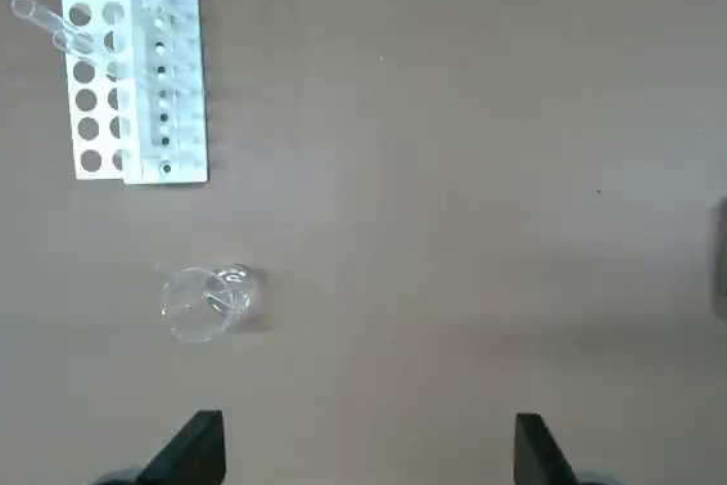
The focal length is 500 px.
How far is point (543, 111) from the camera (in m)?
0.59
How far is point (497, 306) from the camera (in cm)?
60.9
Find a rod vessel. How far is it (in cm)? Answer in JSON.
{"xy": [207, 302], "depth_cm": 61.9}
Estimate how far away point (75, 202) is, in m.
0.61
